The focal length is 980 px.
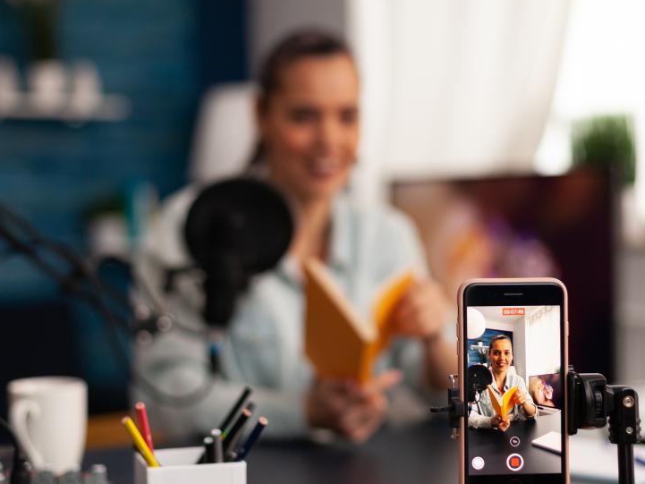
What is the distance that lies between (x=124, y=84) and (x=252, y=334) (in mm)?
2164

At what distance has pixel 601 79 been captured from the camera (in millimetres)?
2590

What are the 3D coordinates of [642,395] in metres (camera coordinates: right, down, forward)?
(0.46, 0.22, 1.41)

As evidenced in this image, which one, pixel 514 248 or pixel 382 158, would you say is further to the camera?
pixel 382 158

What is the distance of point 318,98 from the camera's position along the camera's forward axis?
1662 millimetres

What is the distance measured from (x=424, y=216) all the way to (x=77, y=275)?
83 cm

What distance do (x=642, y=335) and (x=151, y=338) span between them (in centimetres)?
142

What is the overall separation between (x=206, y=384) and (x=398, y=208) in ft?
1.90

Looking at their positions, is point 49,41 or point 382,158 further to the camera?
point 49,41

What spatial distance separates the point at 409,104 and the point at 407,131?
0.07 m

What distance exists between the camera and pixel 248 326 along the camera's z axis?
1.61m

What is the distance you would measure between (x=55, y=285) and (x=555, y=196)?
232 centimetres

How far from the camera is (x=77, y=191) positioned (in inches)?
137

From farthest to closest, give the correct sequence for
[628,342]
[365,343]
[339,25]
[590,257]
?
[339,25]
[628,342]
[590,257]
[365,343]

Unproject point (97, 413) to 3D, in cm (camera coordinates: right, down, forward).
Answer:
(-60, 46, 264)

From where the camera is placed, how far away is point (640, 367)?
226 cm

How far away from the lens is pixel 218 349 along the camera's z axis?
127 cm

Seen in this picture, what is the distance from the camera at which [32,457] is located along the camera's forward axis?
1147 millimetres

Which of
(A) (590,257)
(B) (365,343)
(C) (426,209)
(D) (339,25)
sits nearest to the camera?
(B) (365,343)

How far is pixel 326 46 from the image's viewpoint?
1.68 metres

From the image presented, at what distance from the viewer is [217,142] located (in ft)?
10.3

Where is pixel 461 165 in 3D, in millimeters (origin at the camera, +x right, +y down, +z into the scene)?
(356, -195, 2502)

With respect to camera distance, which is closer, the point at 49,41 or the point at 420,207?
the point at 420,207
